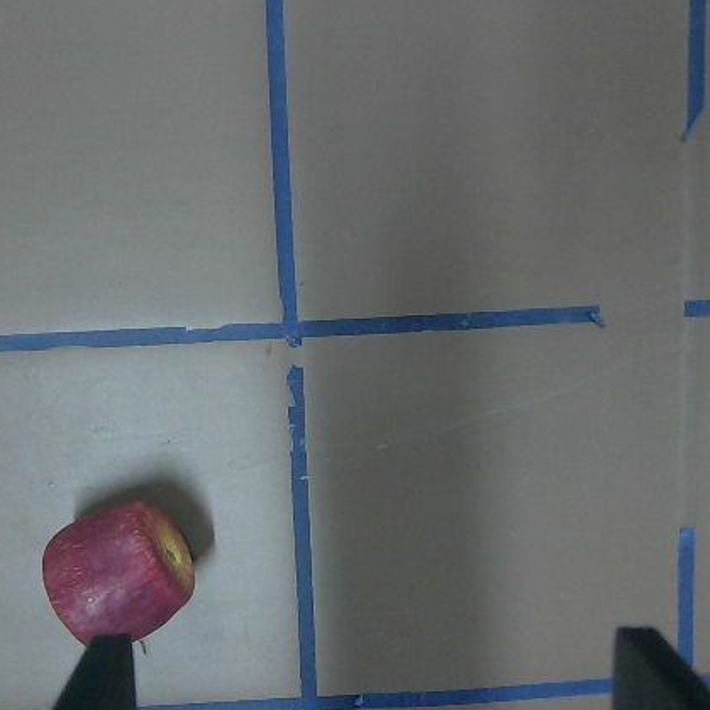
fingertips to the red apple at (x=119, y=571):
30.6 cm
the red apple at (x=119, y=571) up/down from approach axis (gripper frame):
8.7 cm down
